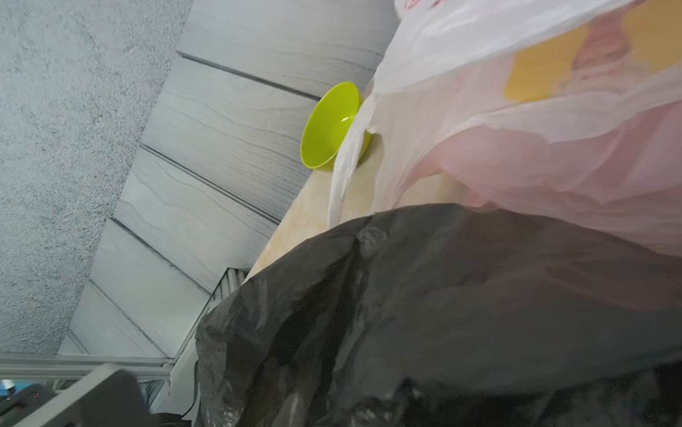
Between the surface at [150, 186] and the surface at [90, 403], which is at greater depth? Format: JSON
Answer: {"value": "surface at [150, 186]"}
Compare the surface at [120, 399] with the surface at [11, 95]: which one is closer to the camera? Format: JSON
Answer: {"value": "surface at [120, 399]"}
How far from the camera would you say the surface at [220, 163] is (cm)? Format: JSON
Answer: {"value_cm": 45.3}
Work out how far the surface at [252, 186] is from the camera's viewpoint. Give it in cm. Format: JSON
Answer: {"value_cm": 48.5}
